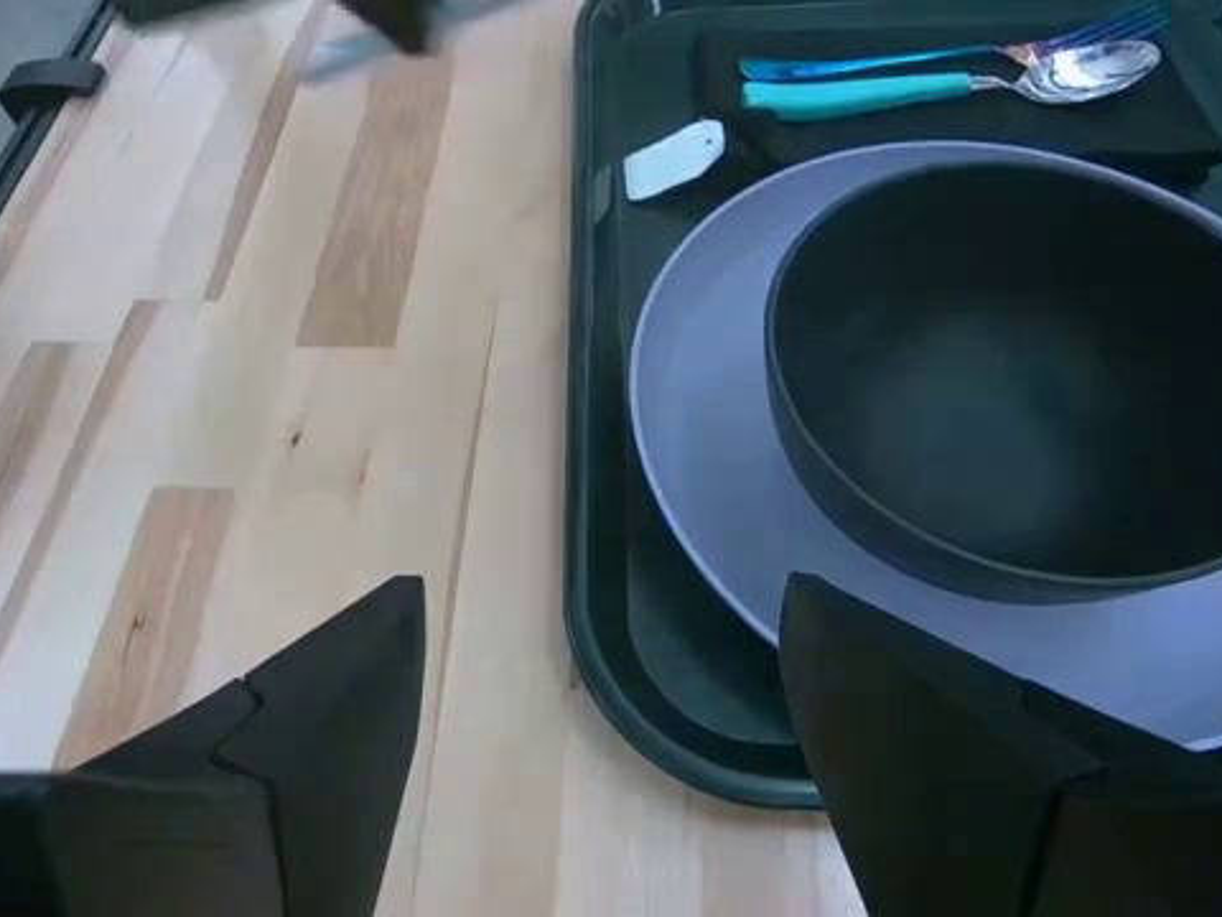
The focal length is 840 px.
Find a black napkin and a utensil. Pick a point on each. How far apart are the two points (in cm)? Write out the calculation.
Black napkin: pixel (1139, 131), depth ≈ 39.4 cm
Utensil: pixel (1093, 72), depth ≈ 40.7 cm
Gap across the image ≈ 3.7 cm
Depth gap = 40.7 − 39.4 = 1.3 cm
Total distance = √(gap across the image² + depth gap²) = √(3.7² + 1.3²) = 3.9 cm
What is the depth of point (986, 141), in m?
0.401
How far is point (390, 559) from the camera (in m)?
0.317
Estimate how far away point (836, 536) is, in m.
0.298
